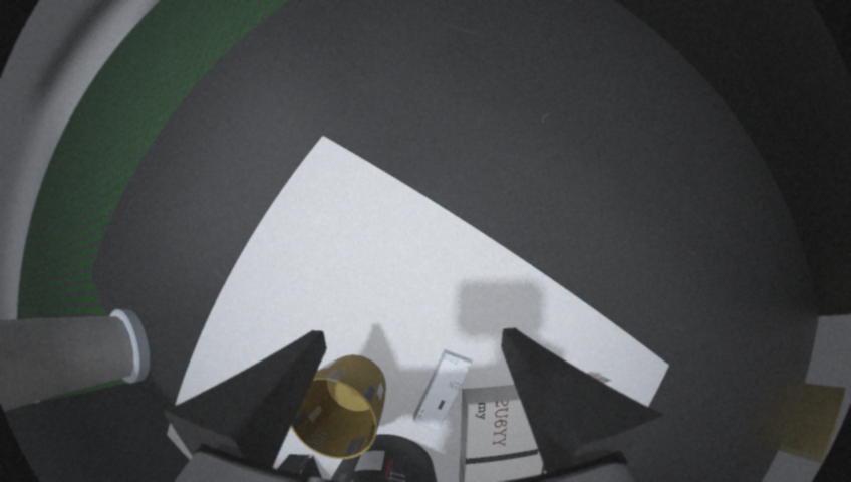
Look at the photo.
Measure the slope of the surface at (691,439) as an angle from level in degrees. 0°
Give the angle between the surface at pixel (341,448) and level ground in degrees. 90°
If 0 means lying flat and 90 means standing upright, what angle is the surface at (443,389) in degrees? 0°
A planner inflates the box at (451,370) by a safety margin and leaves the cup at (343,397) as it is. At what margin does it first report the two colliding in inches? 1.0 in
